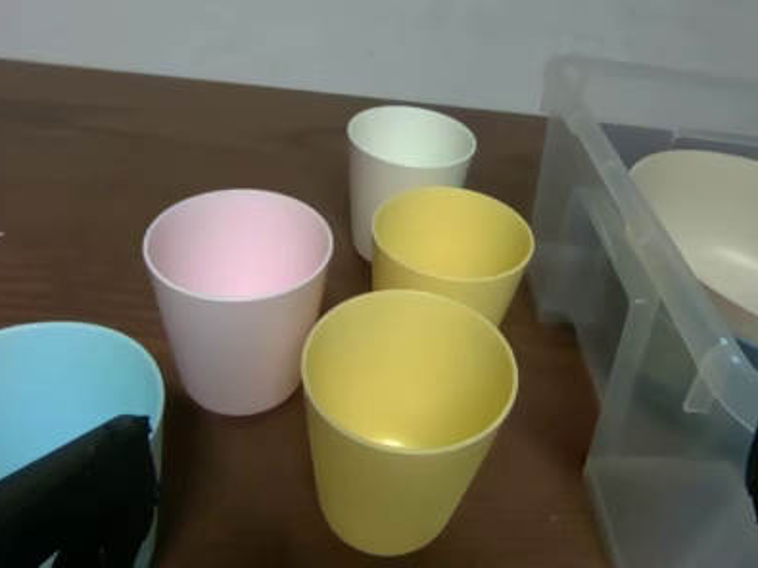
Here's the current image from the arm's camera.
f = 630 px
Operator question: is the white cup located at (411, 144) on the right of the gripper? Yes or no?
No.
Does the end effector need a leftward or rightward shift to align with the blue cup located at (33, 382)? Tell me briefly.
Left, judging by the image.
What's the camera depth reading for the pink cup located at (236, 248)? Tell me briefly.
Close to 0.295 meters.
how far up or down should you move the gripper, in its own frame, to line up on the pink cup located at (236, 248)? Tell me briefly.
Go 0.068 meters down.
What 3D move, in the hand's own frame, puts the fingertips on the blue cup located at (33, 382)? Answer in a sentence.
Go 0.137 meters to the left, 0.068 meters down and 0.093 meters forward.
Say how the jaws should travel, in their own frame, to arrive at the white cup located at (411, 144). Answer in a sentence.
Move the gripper 0.018 meters to the left, 0.055 meters down and 0.301 meters forward.
